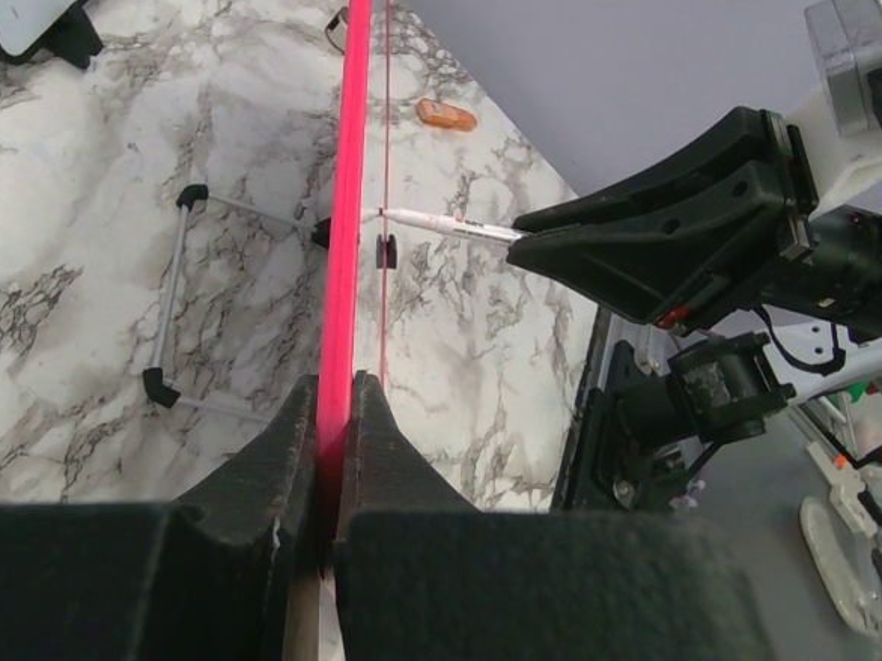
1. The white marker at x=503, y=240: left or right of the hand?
Confirmed: right.
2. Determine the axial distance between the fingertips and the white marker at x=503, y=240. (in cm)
16.6 centimetres or so.
